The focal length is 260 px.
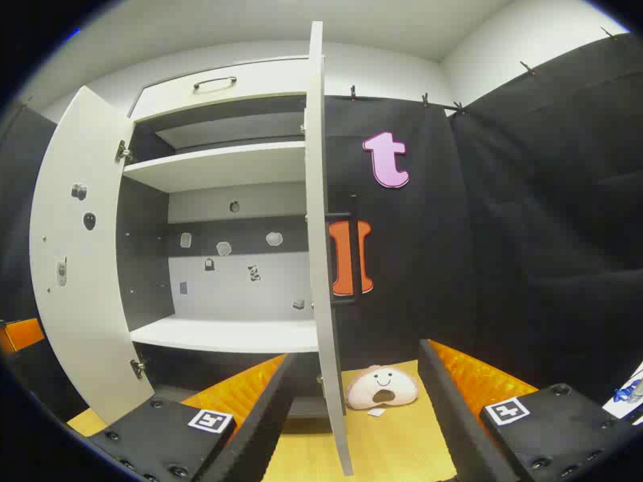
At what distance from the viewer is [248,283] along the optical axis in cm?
82.1

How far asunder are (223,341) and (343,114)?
1.171 m

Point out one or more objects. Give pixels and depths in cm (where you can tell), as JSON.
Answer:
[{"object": "pink plush toy", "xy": [382, 387], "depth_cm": 64.0}, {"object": "black handle", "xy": [355, 247]}]

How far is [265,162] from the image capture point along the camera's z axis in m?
0.590

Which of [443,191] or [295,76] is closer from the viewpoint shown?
[295,76]

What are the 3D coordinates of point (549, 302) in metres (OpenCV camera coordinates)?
(0.840, 0.264, 0.644)

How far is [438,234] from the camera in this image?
1060 millimetres

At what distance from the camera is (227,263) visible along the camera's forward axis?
2.677 ft

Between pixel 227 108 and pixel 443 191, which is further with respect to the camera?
pixel 443 191

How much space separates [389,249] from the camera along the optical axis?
3.439 feet

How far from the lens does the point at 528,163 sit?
2.396 feet

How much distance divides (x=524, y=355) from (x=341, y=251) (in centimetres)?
95.0

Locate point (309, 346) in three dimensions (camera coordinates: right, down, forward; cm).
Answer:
(-3.1, 25.6, 50.9)

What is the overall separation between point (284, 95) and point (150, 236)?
605 millimetres

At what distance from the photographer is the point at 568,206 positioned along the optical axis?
0.574 m

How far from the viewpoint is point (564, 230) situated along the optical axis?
59.9 cm

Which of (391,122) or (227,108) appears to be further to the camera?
(391,122)

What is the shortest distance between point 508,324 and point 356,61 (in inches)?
91.47
